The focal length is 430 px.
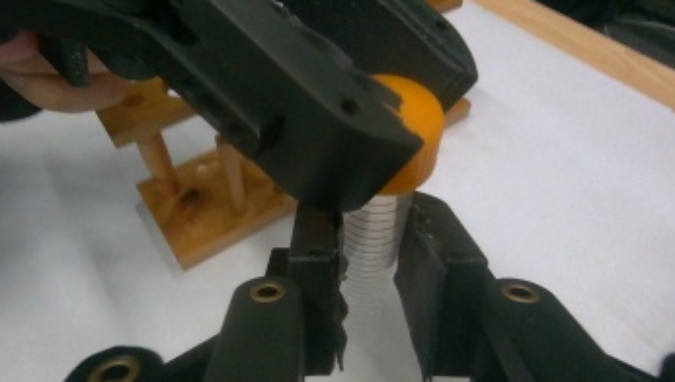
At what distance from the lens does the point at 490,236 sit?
0.27m

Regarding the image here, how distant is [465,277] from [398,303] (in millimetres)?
171

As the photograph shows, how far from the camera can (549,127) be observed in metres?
0.34

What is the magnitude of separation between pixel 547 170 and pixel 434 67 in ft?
0.87

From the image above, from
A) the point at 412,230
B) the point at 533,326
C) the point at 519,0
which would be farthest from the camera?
the point at 519,0

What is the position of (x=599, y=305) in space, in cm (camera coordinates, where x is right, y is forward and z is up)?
(14.8, 24.0, -6.5)

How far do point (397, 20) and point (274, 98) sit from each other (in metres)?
0.03

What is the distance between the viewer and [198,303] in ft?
0.76

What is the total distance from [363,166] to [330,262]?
1.9 cm

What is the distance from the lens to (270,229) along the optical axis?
0.873ft

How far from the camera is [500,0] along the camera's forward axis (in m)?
0.51

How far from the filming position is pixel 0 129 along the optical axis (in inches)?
12.44

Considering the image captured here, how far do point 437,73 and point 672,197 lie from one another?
30.3cm

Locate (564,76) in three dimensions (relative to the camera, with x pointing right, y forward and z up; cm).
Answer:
(20.0, 38.0, 10.0)

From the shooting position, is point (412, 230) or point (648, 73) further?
point (648, 73)

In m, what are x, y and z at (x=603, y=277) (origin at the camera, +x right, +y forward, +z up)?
(0.157, 0.251, -0.051)

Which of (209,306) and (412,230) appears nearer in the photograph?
(412,230)

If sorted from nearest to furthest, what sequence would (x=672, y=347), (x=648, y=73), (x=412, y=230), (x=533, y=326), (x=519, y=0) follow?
(x=533, y=326), (x=412, y=230), (x=672, y=347), (x=648, y=73), (x=519, y=0)

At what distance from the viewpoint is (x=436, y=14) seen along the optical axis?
0.268ft

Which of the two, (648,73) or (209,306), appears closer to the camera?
(209,306)

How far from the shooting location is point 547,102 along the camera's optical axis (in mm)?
356

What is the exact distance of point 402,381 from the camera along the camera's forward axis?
210 mm

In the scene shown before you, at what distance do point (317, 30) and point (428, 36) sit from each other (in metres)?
0.02
